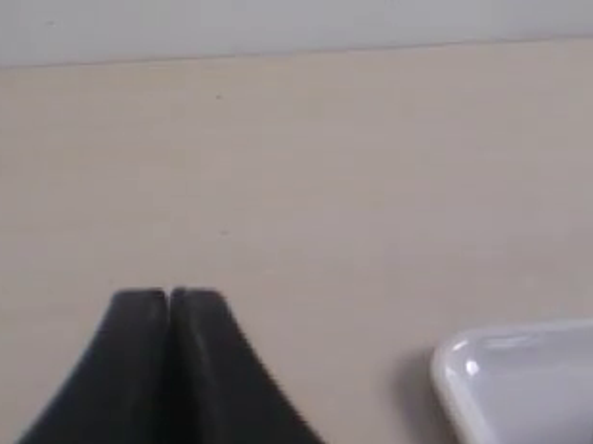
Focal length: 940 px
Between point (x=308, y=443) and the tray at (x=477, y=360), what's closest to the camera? point (x=308, y=443)
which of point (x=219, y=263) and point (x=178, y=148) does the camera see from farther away point (x=178, y=148)
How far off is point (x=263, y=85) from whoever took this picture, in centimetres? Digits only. 65.9
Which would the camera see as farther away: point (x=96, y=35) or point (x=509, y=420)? point (x=96, y=35)
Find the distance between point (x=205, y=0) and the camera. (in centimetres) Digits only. 66.1
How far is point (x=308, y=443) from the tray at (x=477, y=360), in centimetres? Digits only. 35.0
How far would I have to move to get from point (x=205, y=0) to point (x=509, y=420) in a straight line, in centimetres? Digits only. 37.8
